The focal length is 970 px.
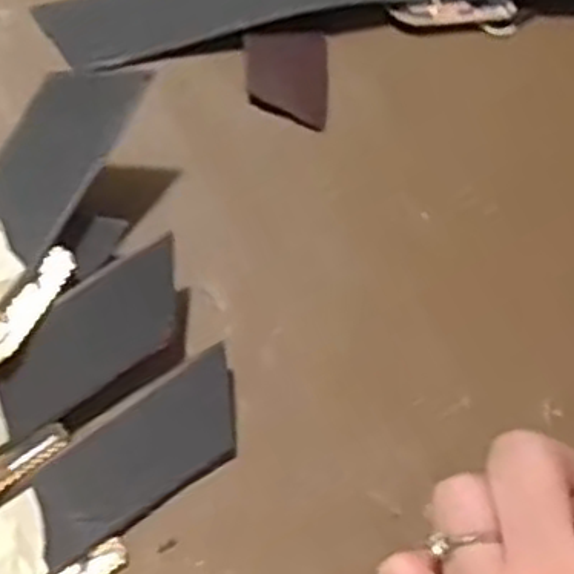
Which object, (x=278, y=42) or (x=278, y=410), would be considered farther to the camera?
(x=278, y=42)

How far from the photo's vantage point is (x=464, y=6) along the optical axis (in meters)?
0.380

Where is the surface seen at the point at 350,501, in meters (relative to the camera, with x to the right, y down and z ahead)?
(0.020, 0.069, 0.315)

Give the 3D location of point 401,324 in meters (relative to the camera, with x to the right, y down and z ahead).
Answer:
(0.038, 0.013, 0.339)

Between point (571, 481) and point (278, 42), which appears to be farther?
point (278, 42)

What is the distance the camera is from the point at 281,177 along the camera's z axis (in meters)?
0.349

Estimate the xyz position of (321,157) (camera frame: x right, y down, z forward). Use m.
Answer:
(0.012, -0.047, 0.355)

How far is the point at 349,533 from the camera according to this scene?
0.311 metres

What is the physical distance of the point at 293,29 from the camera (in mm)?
364

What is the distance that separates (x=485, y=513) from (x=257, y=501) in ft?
0.229

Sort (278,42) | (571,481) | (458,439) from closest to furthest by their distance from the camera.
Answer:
(571,481), (458,439), (278,42)

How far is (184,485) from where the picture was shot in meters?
0.307

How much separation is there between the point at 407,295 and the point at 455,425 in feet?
0.154

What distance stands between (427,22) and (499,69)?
0.032 metres

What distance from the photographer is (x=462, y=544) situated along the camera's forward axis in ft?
0.936

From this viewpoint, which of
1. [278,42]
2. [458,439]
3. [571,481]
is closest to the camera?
[571,481]

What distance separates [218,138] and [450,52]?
95 millimetres

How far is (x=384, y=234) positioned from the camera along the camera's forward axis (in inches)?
13.80

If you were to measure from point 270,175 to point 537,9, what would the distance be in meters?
0.123

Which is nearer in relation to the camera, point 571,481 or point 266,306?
point 571,481

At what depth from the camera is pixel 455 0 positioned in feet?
1.246

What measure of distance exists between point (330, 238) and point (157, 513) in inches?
4.48

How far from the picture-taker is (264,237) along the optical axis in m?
0.342
